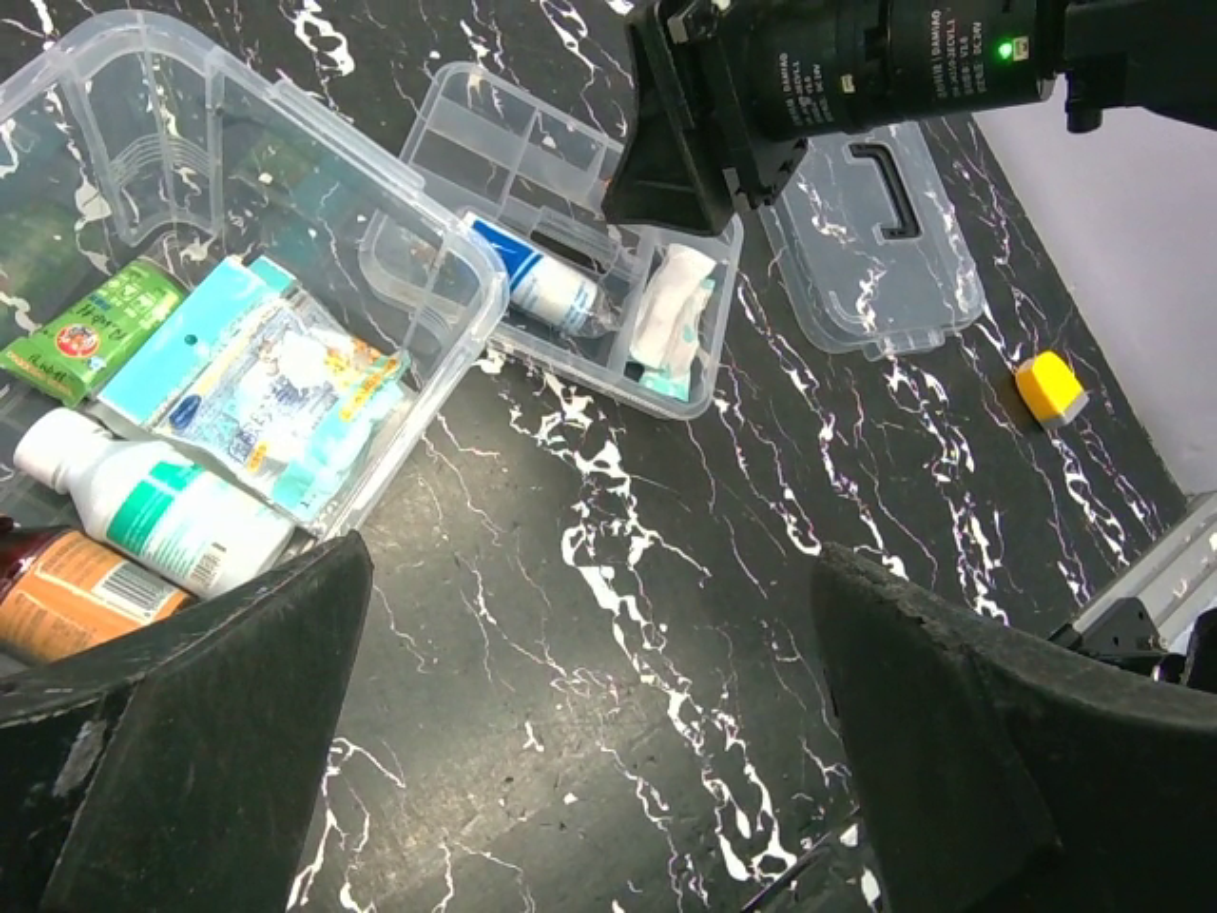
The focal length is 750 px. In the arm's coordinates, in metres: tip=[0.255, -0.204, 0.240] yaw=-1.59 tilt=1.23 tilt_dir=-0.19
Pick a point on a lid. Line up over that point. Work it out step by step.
Lid: at (57, 438)
Spot straight below the gripper: (385, 639)
Gap right in the picture ≈ -0.136 m
Gap up in the picture ≈ 0.065 m
Picture right, in the arm's axes = (cos(yaw), sin(yaw)) = (cos(-1.59), sin(-1.59)) = (-0.019, -1.000)
Picture up, in the arm's axes = (-sin(yaw), cos(yaw)) = (1.000, -0.019)
Move = gap right × picture right + gap up × picture up = -0.136 × (-0.019, -1.000) + 0.065 × (1.000, -0.019) = (0.068, 0.135) m
Goal = tip + move = (0.255, -0.204) + (0.068, 0.135) = (0.323, -0.069) m
Length of the move = √(0.068² + 0.135²) = 0.151 m
Lined up to begin with (within 0.02 m)? 0.151 ≥ 0.02, so no
